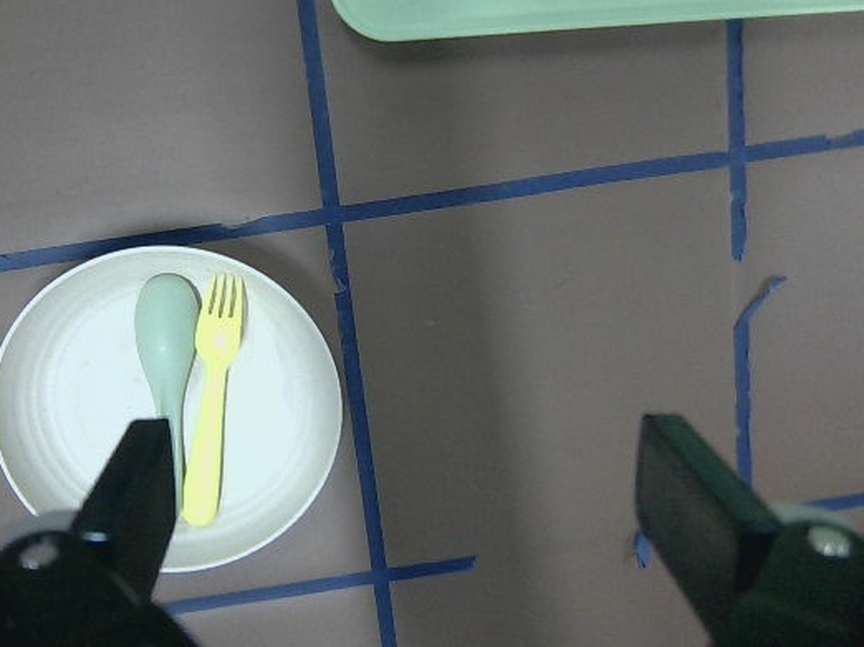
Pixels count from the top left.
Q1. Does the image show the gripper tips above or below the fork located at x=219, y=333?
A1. Below.

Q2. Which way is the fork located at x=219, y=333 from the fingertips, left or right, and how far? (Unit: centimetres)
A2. Left 9.8 centimeters.

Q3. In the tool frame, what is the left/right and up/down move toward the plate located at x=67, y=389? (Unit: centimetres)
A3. Left 20.0 centimeters / down 12.1 centimeters.

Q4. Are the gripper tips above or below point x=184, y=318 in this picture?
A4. Below.

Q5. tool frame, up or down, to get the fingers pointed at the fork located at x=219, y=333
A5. Down.

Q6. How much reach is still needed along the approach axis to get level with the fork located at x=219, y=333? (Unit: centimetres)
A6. 30.7 centimeters.

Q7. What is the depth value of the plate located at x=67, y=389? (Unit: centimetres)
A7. 49.9 centimeters.

